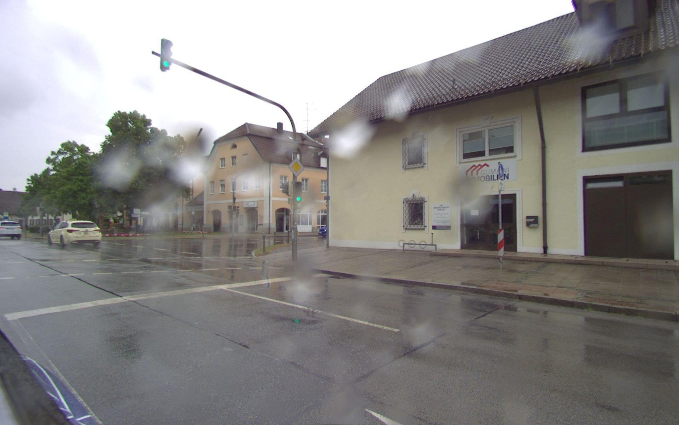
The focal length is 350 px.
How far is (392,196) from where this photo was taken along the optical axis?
55.0ft

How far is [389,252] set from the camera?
1646 centimetres

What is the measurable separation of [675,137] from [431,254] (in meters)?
8.37

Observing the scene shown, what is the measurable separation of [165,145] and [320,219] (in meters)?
19.6

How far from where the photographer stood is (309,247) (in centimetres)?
2127

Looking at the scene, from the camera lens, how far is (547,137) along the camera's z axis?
1241 cm

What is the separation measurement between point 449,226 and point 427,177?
91.3 inches

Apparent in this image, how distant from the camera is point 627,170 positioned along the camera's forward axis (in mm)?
10936

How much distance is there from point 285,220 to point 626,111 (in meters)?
34.9

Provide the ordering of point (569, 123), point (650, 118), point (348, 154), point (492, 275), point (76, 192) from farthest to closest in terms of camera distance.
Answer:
point (76, 192) > point (348, 154) > point (569, 123) > point (650, 118) > point (492, 275)

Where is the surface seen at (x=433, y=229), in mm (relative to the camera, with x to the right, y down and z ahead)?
(4315, 775, 15328)

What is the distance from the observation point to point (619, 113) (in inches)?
438

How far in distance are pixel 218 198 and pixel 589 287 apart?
4105cm

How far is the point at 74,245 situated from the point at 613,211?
2319 centimetres

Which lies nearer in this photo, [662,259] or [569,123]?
[662,259]

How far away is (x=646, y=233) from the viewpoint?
10.6 metres

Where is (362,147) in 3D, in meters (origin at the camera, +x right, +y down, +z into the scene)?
(1.44, -3.20, 18.09)

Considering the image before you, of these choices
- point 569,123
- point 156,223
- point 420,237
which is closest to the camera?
point 569,123

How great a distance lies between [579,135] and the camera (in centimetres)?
1180

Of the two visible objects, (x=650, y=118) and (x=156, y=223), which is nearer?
(x=650, y=118)

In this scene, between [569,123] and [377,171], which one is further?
[377,171]

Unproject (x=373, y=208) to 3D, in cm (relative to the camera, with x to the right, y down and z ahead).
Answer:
(193, -11, 1751)

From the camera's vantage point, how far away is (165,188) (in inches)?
1541
